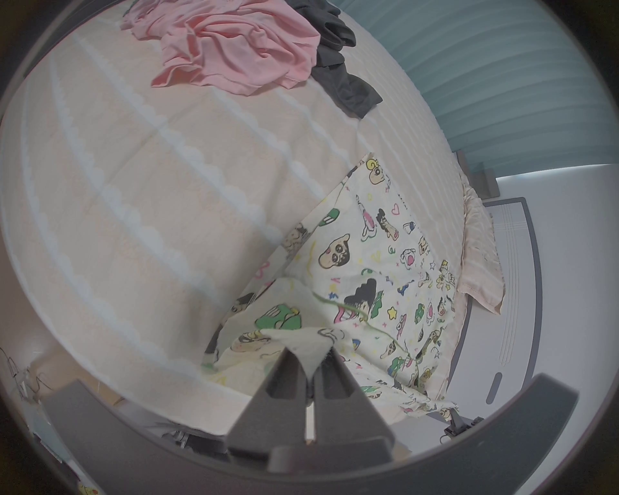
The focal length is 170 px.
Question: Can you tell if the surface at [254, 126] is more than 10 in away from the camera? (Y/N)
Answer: N

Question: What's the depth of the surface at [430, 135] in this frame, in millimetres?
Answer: Around 520 mm

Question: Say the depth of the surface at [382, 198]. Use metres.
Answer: Around 0.254 m

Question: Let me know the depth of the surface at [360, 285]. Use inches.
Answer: Around 8.0 in

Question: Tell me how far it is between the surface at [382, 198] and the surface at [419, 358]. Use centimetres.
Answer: Around 39.1 cm

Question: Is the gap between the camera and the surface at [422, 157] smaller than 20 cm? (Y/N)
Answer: N

